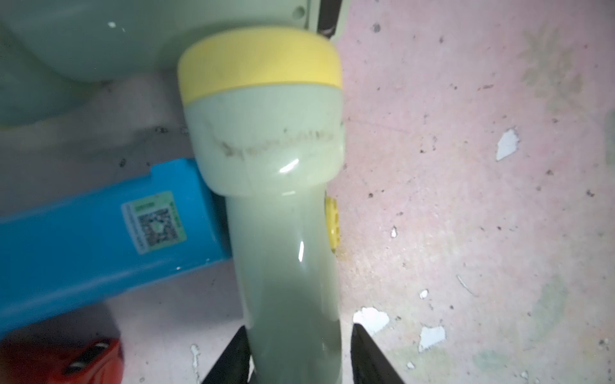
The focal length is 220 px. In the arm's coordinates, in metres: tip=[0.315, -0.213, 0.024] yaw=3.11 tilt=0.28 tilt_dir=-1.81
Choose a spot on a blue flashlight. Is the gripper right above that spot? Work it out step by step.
Blue flashlight: pixel (83, 239)
Going straight down, the gripper lands at: (299, 307)
Gap right in the image ≈ -0.066 m
Gap up in the image ≈ 0.046 m
Image right, in the arm's axes = (cos(yaw), sin(yaw)) = (cos(3.11), sin(3.11)) = (-1.000, 0.032)
Image up, in the arm's axes = (-sin(yaw), cos(yaw)) = (-0.032, -1.000)
Move = gap right × image right + gap up × image up = -0.066 × (-1.000, 0.032) + 0.046 × (-0.032, -1.000) = (0.065, -0.048) m
Goal = tip + move = (0.315, -0.213) + (0.065, -0.048) = (0.380, -0.261) m
Distance to move = √(0.065² + (-0.048)²) = 0.081 m
Lined up (within 0.02 m)? 0.081 ≥ 0.02, so no
